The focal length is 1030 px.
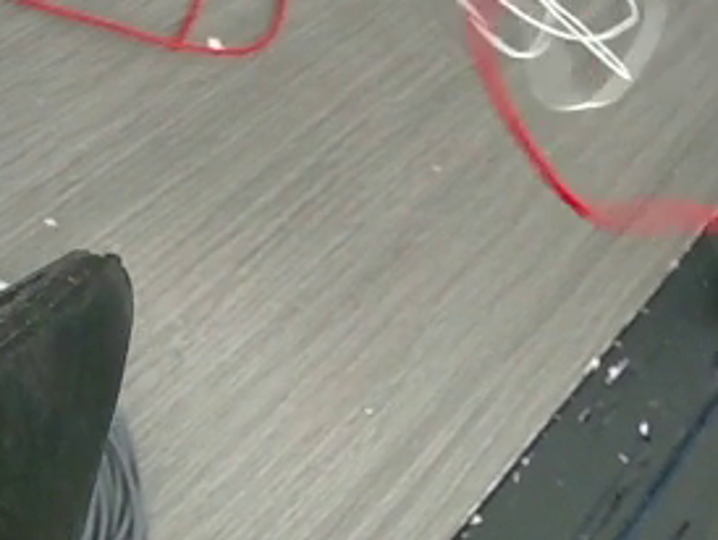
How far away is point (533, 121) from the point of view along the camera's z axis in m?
0.416

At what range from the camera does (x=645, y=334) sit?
0.441 metres

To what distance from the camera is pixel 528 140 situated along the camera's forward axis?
0.414 metres

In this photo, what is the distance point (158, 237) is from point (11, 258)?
0.044 metres

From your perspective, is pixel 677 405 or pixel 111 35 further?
pixel 677 405

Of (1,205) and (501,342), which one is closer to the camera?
(1,205)

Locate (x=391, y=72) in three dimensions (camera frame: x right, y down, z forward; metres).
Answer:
(0.012, -0.074, 0.380)

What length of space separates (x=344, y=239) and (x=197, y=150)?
0.202 feet

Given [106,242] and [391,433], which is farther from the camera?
[391,433]

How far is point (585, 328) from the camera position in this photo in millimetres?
423

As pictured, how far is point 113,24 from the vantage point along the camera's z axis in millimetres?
320

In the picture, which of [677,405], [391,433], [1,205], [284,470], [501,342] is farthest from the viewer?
[677,405]

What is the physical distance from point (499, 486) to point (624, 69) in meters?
0.191

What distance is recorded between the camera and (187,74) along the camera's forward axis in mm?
337

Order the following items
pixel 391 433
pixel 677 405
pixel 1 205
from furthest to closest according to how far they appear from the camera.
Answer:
1. pixel 677 405
2. pixel 391 433
3. pixel 1 205

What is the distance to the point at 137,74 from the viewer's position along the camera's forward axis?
32.7cm

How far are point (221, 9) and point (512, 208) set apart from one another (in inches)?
5.49

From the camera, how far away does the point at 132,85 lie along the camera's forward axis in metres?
0.326

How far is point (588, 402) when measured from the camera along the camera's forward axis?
0.420 metres

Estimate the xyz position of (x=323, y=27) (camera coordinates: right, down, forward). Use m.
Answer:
(-0.013, -0.087, 0.366)

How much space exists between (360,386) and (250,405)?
4.2 cm

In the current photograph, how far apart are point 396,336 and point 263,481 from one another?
0.069 m

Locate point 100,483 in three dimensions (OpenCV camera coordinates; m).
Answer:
(-0.071, 0.059, 0.303)
